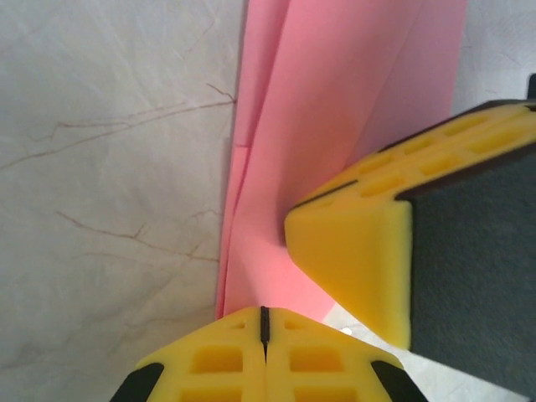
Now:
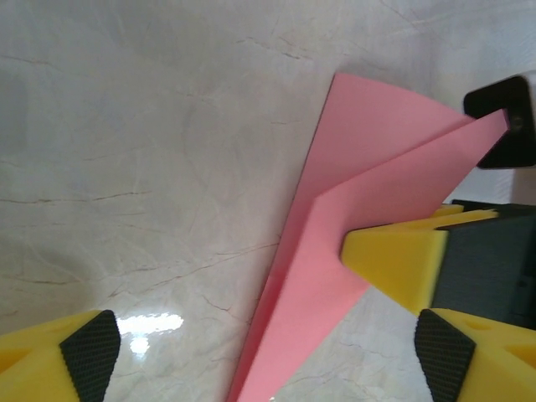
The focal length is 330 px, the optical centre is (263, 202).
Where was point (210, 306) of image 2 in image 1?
[87, 233]
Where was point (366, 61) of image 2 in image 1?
out of view
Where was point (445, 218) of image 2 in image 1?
moved
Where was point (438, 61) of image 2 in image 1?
out of view
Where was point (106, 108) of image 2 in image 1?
out of view
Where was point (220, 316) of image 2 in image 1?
[120, 248]
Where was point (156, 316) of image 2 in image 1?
out of view
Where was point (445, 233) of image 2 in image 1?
moved
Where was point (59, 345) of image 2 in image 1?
on the gripper
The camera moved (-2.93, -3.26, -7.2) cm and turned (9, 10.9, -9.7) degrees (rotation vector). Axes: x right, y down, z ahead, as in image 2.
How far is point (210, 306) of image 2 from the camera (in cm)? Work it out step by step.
Same point in image 1: (87, 233)
Lens distortion: small
With the camera's turn undone = (87, 233) rotated by (-9, -10.9, 9.7) degrees = (-17, 253)
Shift in x = -17 - 210 = -227 px
Pixels from centre = -17 - 263 = -280 px
Depth = (focal length × move right - pixels from centre × move ahead) / shift = (330 × (-2.93) - (-280) × (-7.2)) / (-227) = (-966.9 - 2016) / (-227) = -2982.9 / (-227) = 13.1 cm
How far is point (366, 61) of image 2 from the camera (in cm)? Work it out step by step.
Same point in image 1: out of view, so can't triangulate
Depth by eye ≈ 16.7 cm
